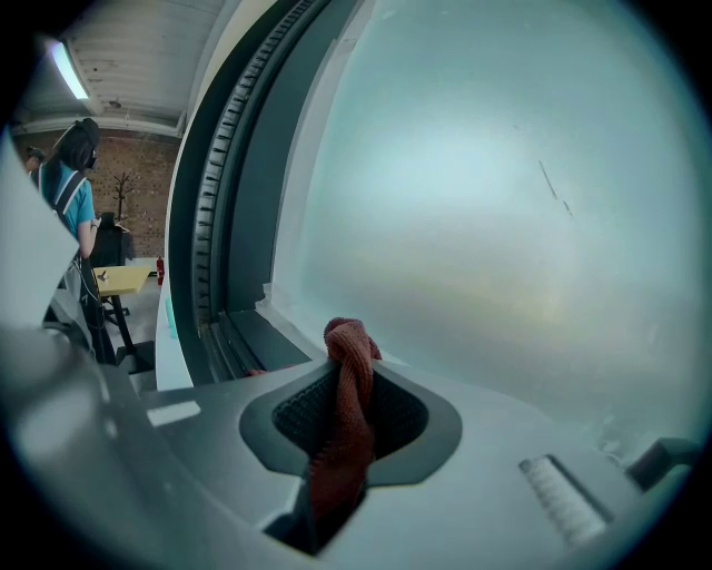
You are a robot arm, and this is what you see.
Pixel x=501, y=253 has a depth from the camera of 6.8 cm.
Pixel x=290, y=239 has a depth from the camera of 16.6 cm.
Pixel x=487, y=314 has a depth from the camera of 7.2 cm.
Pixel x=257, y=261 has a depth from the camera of 17.4 cm.
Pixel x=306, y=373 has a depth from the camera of 7.9 cm.
